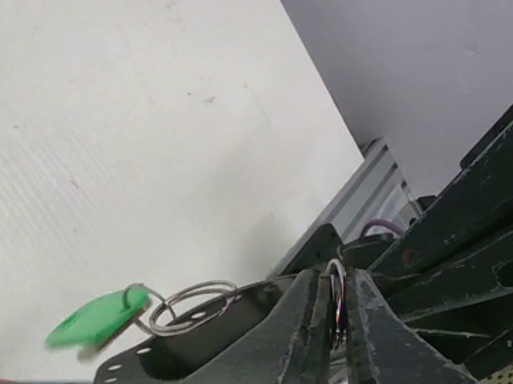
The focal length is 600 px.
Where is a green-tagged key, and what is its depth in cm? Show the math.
Position in the image: (111, 310)
Endpoints: (61, 347), (143, 288)
Size in the image = √((143 − 61)² + (347 − 288)²) = 101 px
Physical size ≈ 7.3 cm
Depth = focal length × physical size / size in the image = 600 × 7.3 / 101 = 43.4 cm
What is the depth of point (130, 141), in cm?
48.1
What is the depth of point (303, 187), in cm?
65.4
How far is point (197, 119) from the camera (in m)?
0.550
